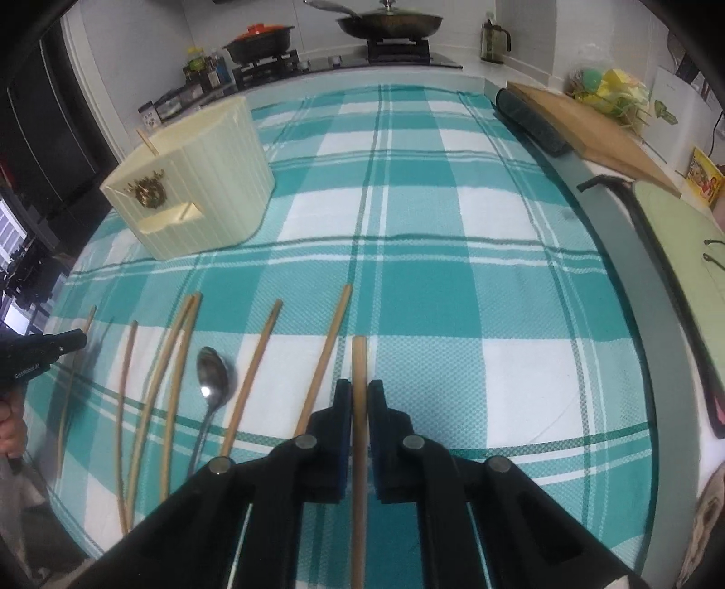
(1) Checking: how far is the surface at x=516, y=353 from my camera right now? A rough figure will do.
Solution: 17 centimetres
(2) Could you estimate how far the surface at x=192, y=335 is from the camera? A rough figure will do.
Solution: 21 centimetres
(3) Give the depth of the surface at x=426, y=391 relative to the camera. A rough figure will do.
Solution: 17 centimetres
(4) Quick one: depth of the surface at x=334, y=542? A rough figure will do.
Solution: 12 centimetres
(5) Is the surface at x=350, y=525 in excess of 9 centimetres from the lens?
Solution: Yes
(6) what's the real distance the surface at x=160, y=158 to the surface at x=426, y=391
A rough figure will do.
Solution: 27 centimetres
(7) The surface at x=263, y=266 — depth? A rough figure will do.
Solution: 24 centimetres
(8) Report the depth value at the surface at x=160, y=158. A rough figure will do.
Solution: 16 centimetres
